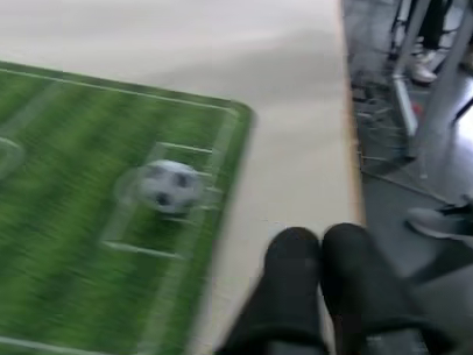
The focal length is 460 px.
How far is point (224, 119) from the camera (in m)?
0.263
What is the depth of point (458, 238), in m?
1.245
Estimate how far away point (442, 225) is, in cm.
127.0
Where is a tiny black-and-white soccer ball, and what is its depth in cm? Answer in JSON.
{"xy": [171, 185], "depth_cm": 19.3}
